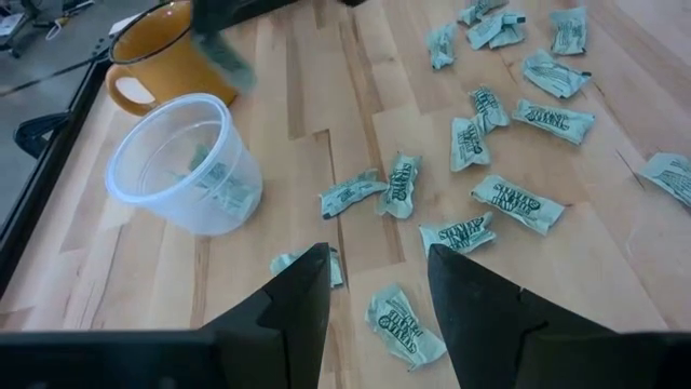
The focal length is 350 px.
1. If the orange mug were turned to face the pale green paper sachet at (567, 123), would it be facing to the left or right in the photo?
right
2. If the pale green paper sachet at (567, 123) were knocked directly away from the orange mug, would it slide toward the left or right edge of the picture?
right
